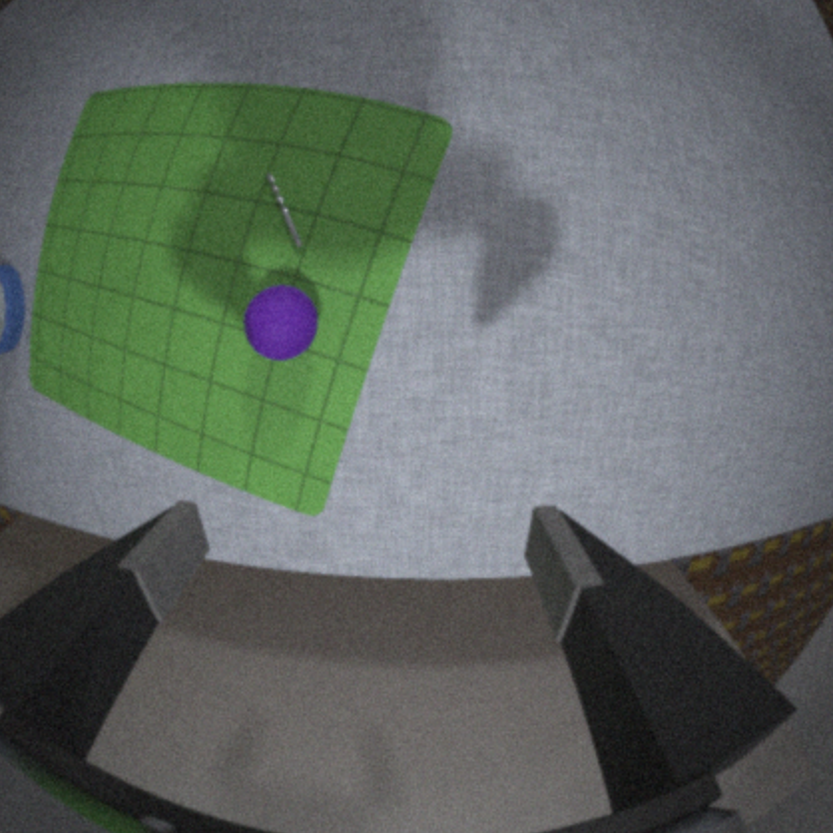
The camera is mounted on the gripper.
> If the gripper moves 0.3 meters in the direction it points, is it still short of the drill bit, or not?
nope
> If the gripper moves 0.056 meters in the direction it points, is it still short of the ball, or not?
yep
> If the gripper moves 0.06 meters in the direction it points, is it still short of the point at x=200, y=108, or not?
yep
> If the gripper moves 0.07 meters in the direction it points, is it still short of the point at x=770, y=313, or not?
yep
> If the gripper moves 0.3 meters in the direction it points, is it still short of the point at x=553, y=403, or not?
nope
